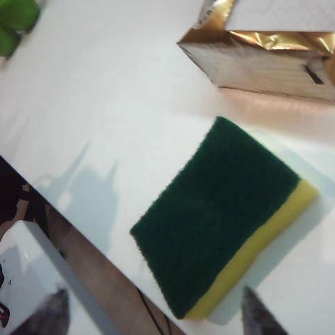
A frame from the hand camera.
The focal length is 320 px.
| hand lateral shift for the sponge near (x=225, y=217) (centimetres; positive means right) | 3 |
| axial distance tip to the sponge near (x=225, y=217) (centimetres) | 7 |
